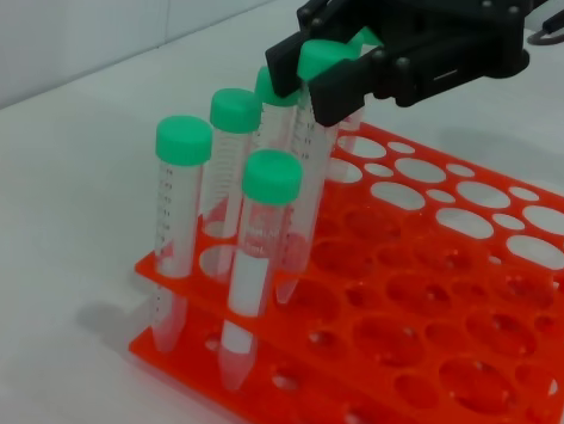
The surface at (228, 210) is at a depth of 12.3 inches.
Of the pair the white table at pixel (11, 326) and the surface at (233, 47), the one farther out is the surface at (233, 47).
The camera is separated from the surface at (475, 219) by 18.4 inches.
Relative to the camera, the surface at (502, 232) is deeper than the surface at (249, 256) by 4.1 inches.
